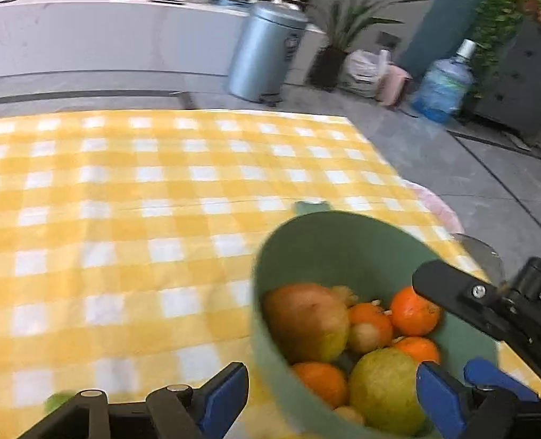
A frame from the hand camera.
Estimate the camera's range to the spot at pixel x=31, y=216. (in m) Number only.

0.331

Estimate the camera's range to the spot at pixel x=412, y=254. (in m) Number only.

0.335

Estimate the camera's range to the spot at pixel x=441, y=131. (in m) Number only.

2.240

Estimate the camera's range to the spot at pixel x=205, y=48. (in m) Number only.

1.627

